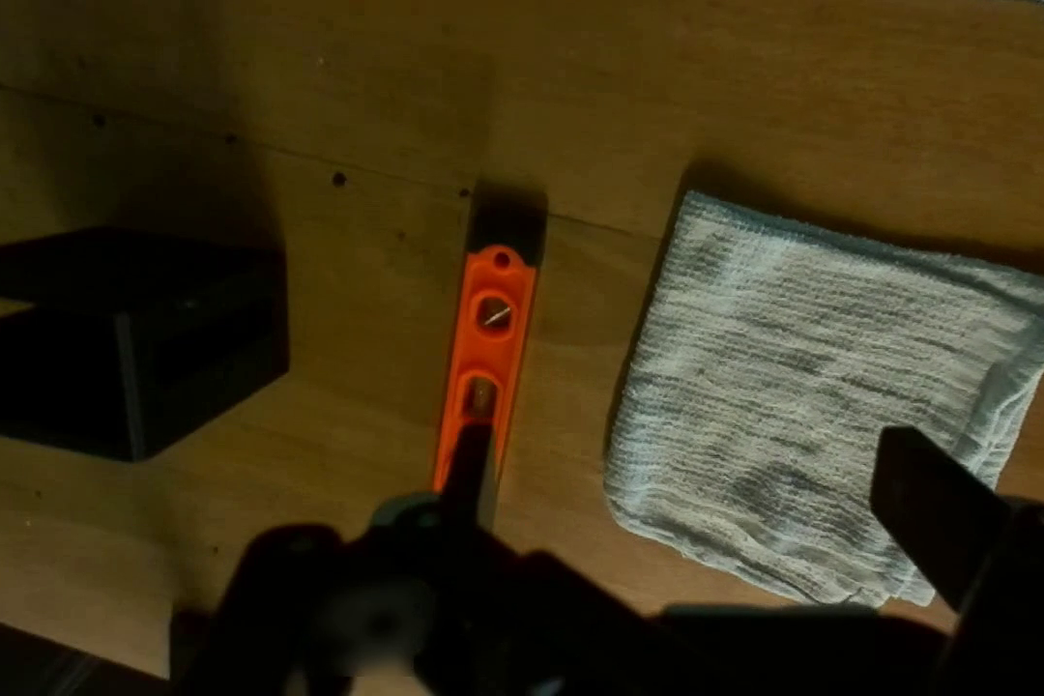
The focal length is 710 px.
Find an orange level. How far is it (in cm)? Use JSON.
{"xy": [508, 223], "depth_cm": 39.4}
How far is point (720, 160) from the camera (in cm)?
37.1
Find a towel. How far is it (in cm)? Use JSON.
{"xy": [826, 334], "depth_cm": 38.6}
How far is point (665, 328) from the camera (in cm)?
40.3
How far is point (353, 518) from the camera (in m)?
0.504
